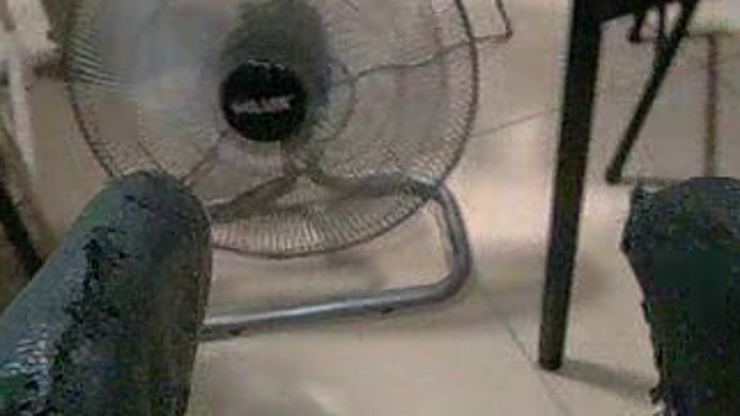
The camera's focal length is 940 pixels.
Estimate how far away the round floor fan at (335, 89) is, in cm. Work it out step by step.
Actual span ≈ 42.7 cm
Edge pixels: (82, 124), (476, 71)
Apparent span = √((476 − 82)² + (124 − 71)²) = 398 px
Depth = focal length × actual span / apparent span = 940 × 42.7 / 398 = 100.8 cm
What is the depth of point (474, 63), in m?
0.957
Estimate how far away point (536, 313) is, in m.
1.065
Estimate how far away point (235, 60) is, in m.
0.956
